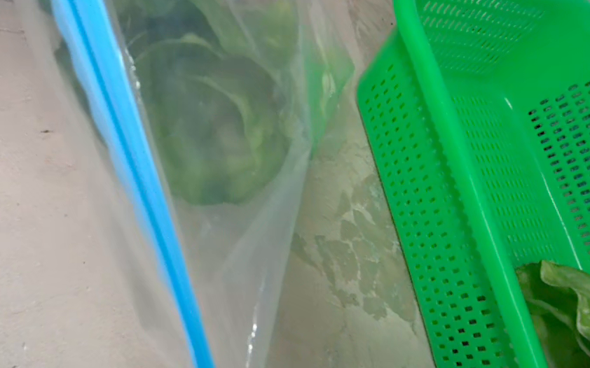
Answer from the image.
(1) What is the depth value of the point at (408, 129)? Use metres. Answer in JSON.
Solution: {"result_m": 0.350}
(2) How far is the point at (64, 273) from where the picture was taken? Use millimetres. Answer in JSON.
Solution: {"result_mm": 239}
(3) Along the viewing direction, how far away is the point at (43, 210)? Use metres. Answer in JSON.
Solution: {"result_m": 0.244}
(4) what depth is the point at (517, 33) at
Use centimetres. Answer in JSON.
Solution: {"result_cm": 46.7}
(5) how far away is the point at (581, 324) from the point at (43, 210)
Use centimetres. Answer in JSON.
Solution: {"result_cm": 31.1}
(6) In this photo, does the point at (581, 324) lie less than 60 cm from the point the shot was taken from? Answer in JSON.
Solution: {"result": true}
